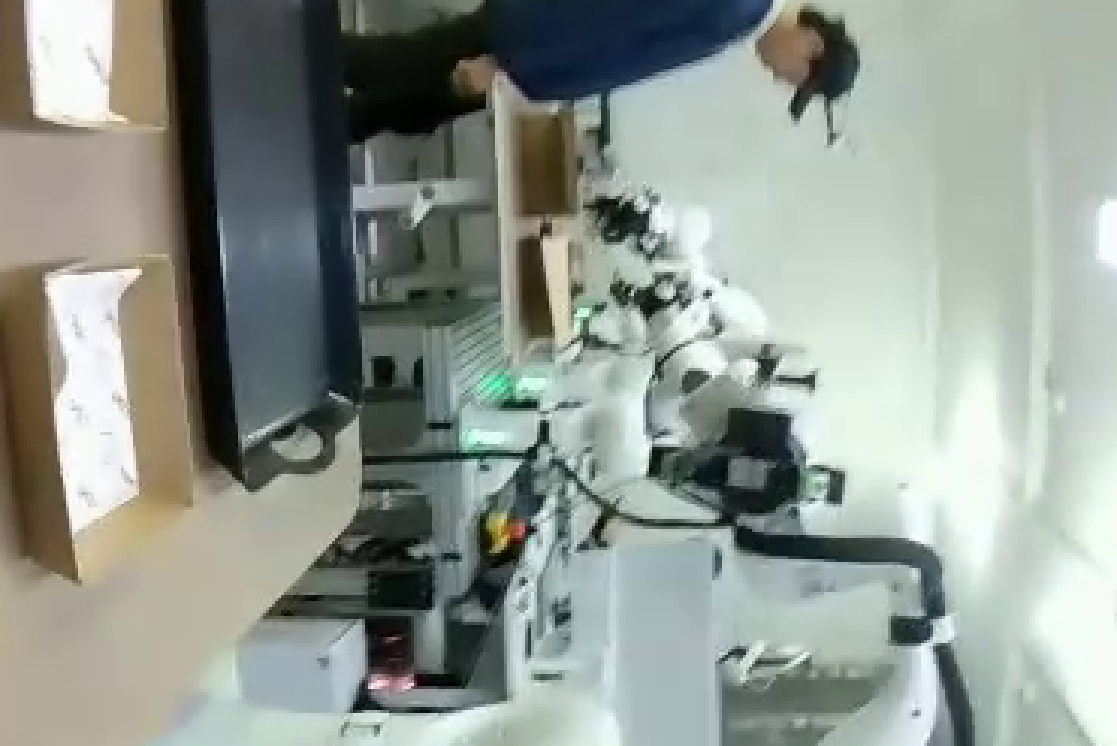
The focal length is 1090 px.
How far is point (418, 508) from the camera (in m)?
2.47
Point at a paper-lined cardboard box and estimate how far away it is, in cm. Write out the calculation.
Position in the image: (95, 360)
Endpoints: (82, 263), (117, 563)
Apparent size = √((117 - 82)² + (563 - 263)²) = 302 px
Actual size ≈ 15.3 cm
Distance = focal length · actual size / apparent size = 1090 · 15.3 / 302 = 55.2 cm
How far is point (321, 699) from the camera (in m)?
2.37
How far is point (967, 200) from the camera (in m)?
4.11
